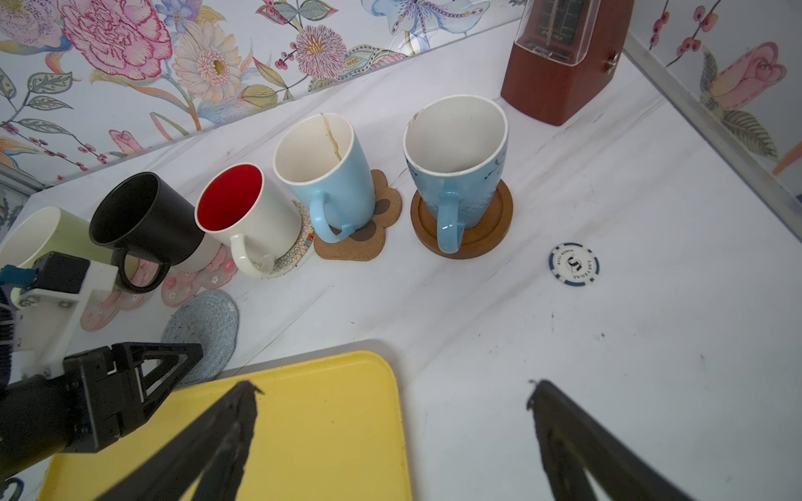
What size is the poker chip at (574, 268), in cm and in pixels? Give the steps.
True size ≈ 3.9 cm
Opposite edges: (574, 243), (574, 286)
Apparent size = 286 − 243 = 43 px
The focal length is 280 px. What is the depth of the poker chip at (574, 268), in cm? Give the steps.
Depth = focal length × true size / apparent size = 280 × 3.9 / 43 = 25.4 cm
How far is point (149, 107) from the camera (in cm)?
53.9
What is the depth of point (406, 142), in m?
0.233
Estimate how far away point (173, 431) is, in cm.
28.7
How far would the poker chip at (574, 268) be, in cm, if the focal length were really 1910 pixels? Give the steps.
Depth = focal length × true size / apparent size = 1910 × 3.9 / 43 = 173.2 cm
